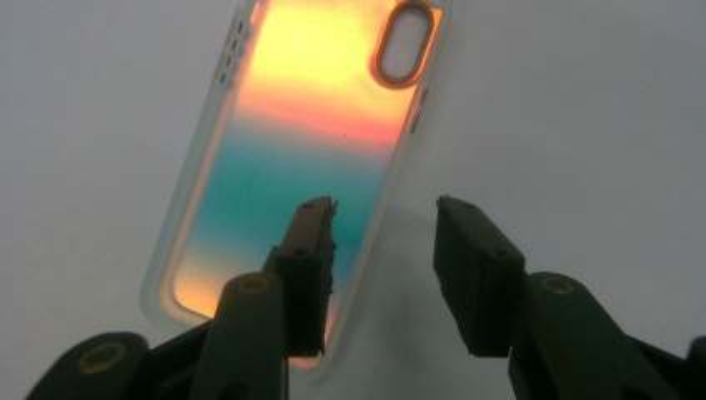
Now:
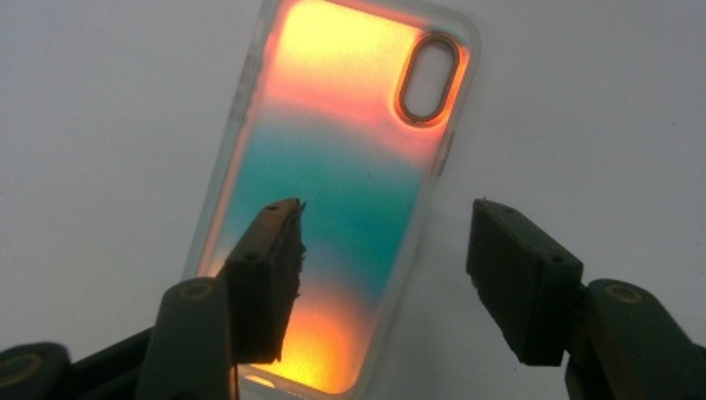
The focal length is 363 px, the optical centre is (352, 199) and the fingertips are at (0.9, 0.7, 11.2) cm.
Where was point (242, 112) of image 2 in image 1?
[227, 75]
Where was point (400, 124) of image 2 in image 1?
[376, 86]
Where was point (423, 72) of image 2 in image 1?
[400, 37]
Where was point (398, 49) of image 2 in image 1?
[376, 14]
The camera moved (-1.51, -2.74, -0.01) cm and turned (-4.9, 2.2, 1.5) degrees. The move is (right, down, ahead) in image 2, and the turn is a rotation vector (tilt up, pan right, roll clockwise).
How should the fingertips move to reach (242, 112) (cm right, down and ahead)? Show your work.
Match in image 1: (227, 75)
Lens distortion: small
With the camera's turn undone = (227, 75) rotated by (4.9, -2.2, -1.5) degrees = (203, 41)
Disparity in y = 41 - 112 = -71 px
Pixels from centre = 41 - 199 = -158 px
Depth = (focal length * move down - pixels from centre * move ahead) / disparity = (363 * (-2.74) - (-158) * (-0.01)) / (-71) = (-994.62 - 1.58) / (-71) = -996.2 / (-71) = 14.0 cm
Right of the camera = (x - centre x) * depth / focal length = (242 - 352) * 14.0 / 363 = -4.2 cm
Down from the camera = (y - centre y) * depth / focal length = (112 - 199) * 14.0 / 363 = -3.4 cm
Offset = (right, down, depth) - fingertips = (-4.2, -3.4, 14.0) - (0.9, 0.7, 11.2) = (-5.1, -4.1, 2.8) cm
Would closing now pinch that exact spot? no
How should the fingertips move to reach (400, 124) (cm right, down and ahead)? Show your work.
Match in image 1: (376, 86)
Lens distortion: small
With the camera's turn undone = (376, 86) rotated by (4.9, -2.2, -1.5) degrees = (359, 51)
Disparity in y = 51 - 124 = -73 px
Pixels from centre = 51 - 199 = -148 px
Depth = (focal length * move down - pixels from centre * move ahead) / disparity = (363 * (-2.74) - (-148) * (-0.01)) / (-73) = (-994.62 - 1.48) / (-73) = -996.1 / (-73) = 13.6 cm
Right of the camera = (x - centre x) * depth / focal length = (400 - 352) * 13.6 / 363 = 1.8 cm
Down from the camera = (y - centre y) * depth / focal length = (124 - 199) * 13.6 / 363 = -2.8 cm
Offset = (right, down, depth) - fingertips = (1.8, -2.8, 13.6) - (0.9, 0.7, 11.2) = (0.9, -3.5, 2.4) cm
Would closing now pinch that exact spot? no
